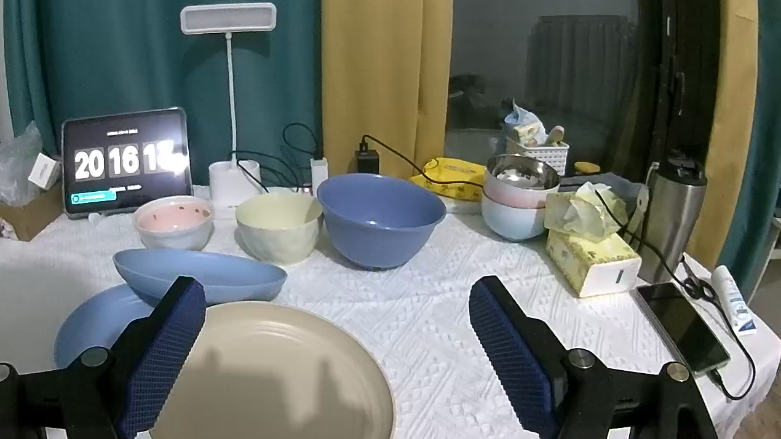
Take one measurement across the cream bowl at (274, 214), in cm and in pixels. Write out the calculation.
Physical size: about 10.1 cm
Edges: (238, 228), (319, 228)
Size in pixels = 319 - 238 = 81 px
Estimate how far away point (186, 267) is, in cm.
42.6
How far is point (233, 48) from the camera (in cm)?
60.7
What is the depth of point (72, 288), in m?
0.389
